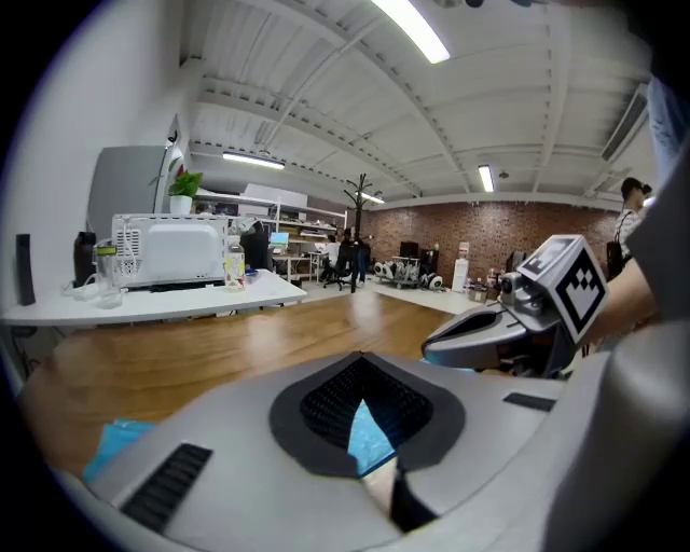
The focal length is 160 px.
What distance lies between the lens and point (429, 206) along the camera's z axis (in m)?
4.296

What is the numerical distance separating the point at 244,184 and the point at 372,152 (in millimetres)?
3072

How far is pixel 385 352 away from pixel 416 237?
4.825m

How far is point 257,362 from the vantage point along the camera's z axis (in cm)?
21.5

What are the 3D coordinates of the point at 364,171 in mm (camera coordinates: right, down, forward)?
(185, -2354, 3514)

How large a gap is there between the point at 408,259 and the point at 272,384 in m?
4.405

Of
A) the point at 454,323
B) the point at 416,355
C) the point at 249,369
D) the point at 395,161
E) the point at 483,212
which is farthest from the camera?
the point at 483,212

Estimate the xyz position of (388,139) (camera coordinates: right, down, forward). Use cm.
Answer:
(53.0, -221.6, 227.6)

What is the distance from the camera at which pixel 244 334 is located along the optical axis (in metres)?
0.283

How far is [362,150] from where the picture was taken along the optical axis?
105.22 inches

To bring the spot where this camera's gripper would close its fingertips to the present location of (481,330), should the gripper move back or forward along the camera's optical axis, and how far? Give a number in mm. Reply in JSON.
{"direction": "forward", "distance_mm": 25}

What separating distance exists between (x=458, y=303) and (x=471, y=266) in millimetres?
1428

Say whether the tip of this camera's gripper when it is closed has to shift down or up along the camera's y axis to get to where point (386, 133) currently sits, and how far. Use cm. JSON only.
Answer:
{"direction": "up", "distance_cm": 225.5}

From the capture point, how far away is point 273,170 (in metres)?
3.190

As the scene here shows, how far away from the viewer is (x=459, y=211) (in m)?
3.759

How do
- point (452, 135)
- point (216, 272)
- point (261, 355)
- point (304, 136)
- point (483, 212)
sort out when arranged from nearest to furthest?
point (261, 355)
point (216, 272)
point (452, 135)
point (304, 136)
point (483, 212)

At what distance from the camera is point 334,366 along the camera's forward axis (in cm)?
8.5

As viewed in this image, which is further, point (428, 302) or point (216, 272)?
point (428, 302)

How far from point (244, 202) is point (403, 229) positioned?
4.322 metres

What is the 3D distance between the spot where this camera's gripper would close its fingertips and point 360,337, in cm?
23.6

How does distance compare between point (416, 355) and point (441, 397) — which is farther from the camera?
point (416, 355)

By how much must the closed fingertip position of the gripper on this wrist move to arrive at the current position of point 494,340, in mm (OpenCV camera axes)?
(114, 9, 3)

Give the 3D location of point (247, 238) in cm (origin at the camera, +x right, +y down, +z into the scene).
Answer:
(-120.2, -35.0, 156.5)

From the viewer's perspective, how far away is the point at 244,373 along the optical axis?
187 millimetres

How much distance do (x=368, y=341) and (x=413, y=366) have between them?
255 mm

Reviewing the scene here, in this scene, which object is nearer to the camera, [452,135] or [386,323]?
[386,323]

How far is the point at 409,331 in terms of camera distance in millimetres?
364
